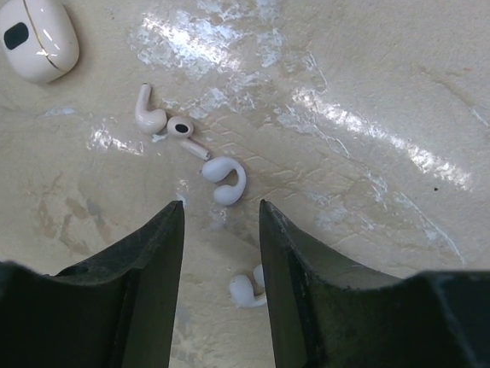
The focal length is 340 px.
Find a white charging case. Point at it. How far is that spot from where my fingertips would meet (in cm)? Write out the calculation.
Where the fingertips would meet: at (220, 208), depth: about 14.9 cm
White charging case: at (37, 37), depth: about 19.6 cm
Ahead = object depth - fingertip depth = 19.6 - 14.9 = 4.7 cm
Right of the fingertips: about -10.8 cm
Down from the fingertips: about -9.5 cm
Total distance = sqrt(ahead^2 + right^2 + down^2) = sqrt(4.7^2 + (-10.8)^2 + (-9.5)^2) = 15.1 cm
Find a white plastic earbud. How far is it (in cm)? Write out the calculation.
Location: (219, 166)
Opposite edges: (216, 158), (237, 200)
Span in the image = sqrt((237 - 216)^2 + (200 - 158)^2) = 47 px
Real span: about 2.7 cm
Depth = focal length * real span / span in the image = 340 * 2.7 / 47 = 19.5 cm
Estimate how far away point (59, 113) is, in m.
0.222
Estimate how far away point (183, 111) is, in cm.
20.3
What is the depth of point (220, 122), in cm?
19.9
